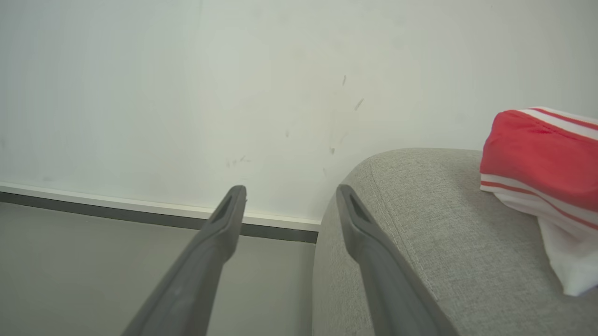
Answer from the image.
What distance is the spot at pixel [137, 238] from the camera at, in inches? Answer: around 20.8 in
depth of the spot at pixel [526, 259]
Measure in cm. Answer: around 12.2 cm
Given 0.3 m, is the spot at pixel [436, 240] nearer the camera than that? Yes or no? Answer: yes
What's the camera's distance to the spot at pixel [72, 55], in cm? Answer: around 37.8 cm
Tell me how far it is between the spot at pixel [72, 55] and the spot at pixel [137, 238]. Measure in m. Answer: around 0.388 m
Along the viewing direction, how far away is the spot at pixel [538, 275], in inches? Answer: around 4.4 in
